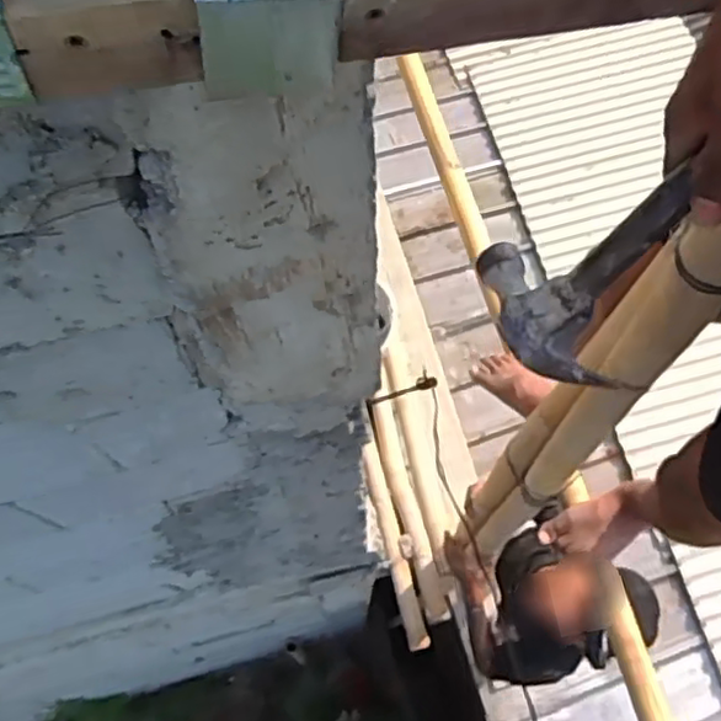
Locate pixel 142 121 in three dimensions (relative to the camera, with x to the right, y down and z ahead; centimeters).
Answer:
(-12.8, -14.3, 43.9)

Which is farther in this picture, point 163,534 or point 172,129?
point 163,534

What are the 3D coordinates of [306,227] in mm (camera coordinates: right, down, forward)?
(-40, -107, 583)

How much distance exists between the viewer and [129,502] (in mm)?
1199

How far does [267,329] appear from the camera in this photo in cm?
72.2

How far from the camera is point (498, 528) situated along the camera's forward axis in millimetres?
1750

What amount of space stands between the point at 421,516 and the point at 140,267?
1.65 meters

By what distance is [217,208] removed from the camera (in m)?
0.53

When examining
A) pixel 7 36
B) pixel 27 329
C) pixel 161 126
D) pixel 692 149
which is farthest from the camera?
pixel 27 329

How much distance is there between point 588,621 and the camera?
149.8 cm

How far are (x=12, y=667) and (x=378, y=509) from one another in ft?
3.38

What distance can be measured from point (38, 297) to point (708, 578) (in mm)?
1162

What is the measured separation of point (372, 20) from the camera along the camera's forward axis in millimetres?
360

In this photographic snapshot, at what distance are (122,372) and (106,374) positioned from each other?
0.01m

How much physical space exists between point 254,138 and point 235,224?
9.2 centimetres

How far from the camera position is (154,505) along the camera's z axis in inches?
49.12

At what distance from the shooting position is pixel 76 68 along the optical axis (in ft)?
1.14

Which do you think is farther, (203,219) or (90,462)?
(90,462)

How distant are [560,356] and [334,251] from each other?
268 millimetres

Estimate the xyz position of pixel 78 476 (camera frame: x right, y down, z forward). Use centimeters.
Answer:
(-35.9, 14.1, 103.0)

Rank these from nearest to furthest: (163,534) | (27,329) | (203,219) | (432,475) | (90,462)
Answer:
(203,219)
(27,329)
(90,462)
(163,534)
(432,475)

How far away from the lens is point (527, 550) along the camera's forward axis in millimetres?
1881

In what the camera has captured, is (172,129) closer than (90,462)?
Yes
